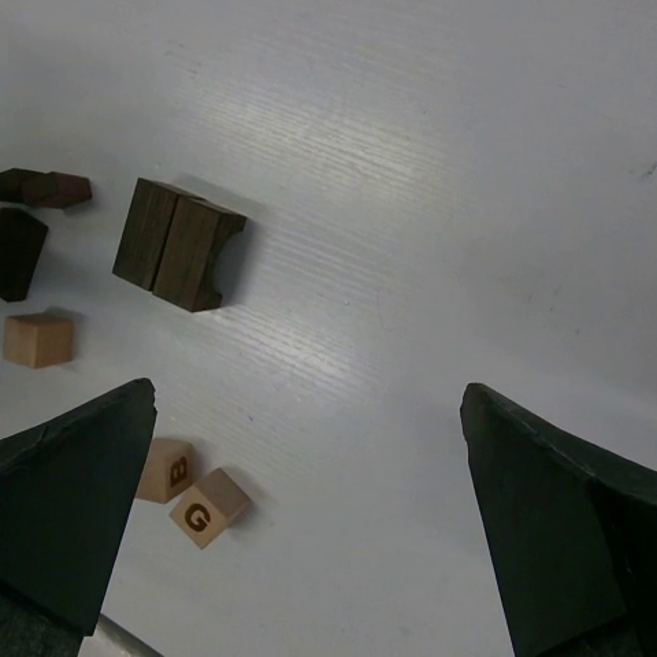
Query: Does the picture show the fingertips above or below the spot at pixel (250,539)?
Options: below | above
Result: above
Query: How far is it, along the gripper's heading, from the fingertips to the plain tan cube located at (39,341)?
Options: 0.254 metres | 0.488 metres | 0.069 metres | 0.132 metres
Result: 0.132 metres
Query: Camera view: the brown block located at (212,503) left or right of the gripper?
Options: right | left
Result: left
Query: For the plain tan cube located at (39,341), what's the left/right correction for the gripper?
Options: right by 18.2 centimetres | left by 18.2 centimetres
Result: left by 18.2 centimetres
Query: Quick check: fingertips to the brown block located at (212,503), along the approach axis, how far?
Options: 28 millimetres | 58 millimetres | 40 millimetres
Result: 40 millimetres
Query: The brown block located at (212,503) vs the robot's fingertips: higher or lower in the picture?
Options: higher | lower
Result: lower
